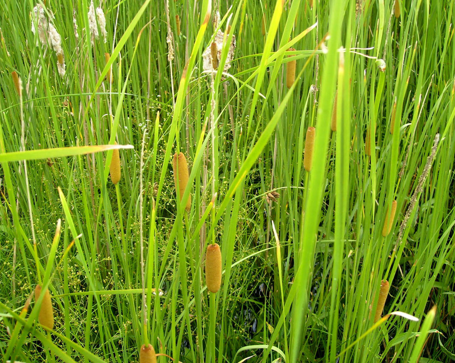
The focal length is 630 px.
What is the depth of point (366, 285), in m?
1.079
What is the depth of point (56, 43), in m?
1.318
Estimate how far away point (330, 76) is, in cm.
65.9
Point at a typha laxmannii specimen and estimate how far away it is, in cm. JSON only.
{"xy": [181, 177], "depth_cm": 93.9}
